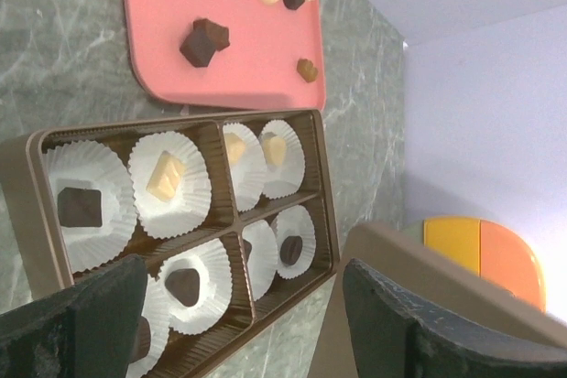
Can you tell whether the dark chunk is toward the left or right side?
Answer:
left
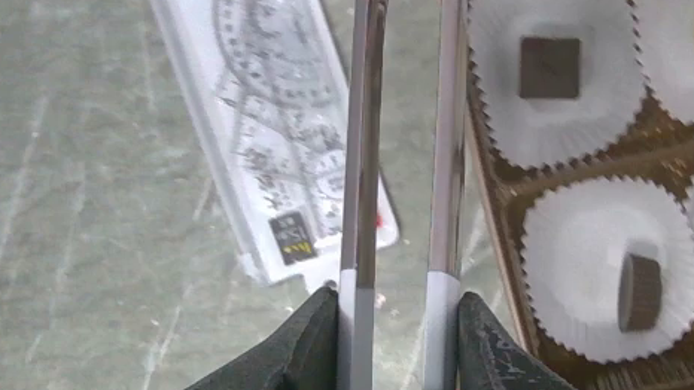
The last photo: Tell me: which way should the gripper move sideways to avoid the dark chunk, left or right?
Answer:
left
